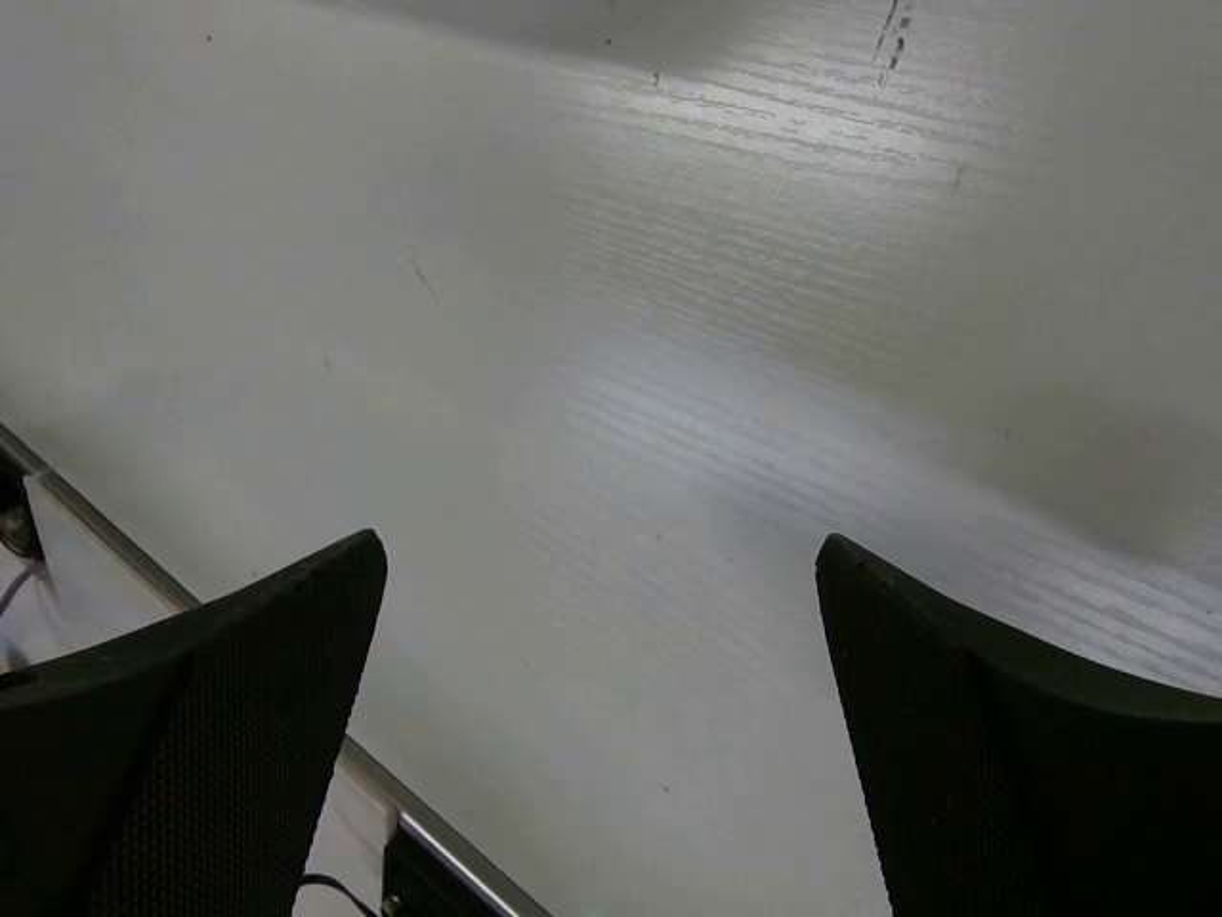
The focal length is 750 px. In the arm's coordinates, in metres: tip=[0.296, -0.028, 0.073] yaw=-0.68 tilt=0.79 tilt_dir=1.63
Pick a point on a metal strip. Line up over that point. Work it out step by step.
Metal strip: at (422, 822)
Where the gripper would land: (744, 462)
Offset right in the picture ~ -0.161 m
Offset up in the picture ~ -0.215 m
Picture right, in the arm's axes = (cos(yaw), sin(yaw)) = (cos(-0.68), sin(-0.68)) = (0.778, -0.629)
Picture up, in the arm's axes = (-sin(yaw), cos(yaw)) = (0.629, 0.778)
Move = offset right * picture right + offset up * picture up = -0.161 * (0.778, -0.629) + (-0.215) * (0.629, 0.778) = (-0.260, -0.066) m
New position = tip + move = (0.296, -0.028) + (-0.260, -0.066) = (0.036, -0.094) m
Distance to move = sqrt((-0.260)**2 + (-0.066)**2) = 0.268 m
Lined up before the move (within 0.02 m)? 0.268 >= 0.02, so no
